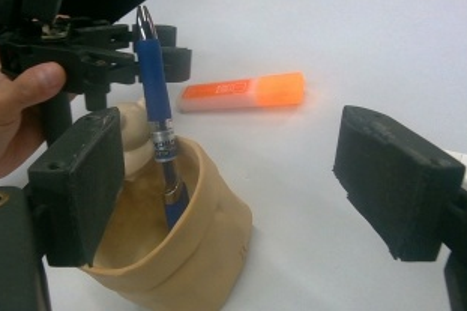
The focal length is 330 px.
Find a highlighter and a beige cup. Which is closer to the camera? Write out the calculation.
Highlighter: at (272, 89), depth ≈ 26.1 cm
Beige cup: at (173, 269), depth ≈ 13.5 cm
Comparison: 13.5 < 26.1
Closer: beige cup
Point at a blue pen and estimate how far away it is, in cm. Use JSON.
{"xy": [147, 45], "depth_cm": 15.0}
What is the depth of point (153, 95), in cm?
15.5
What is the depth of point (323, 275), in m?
0.171
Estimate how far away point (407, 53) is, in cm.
26.2
